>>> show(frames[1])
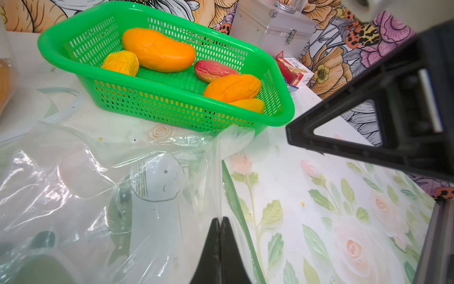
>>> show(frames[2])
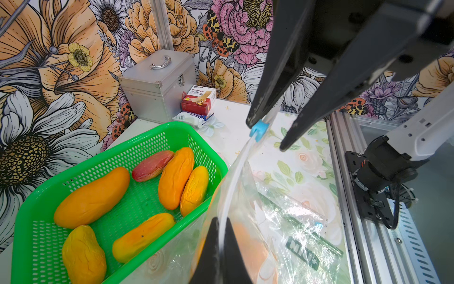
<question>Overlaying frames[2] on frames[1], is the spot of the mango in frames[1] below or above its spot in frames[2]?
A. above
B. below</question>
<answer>A.</answer>
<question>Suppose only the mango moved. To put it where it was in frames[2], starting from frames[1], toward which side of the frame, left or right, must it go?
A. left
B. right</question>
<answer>A.</answer>
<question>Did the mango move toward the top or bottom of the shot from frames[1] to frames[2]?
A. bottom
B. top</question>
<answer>A.</answer>
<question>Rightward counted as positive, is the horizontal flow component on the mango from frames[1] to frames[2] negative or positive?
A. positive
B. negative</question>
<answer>B.</answer>
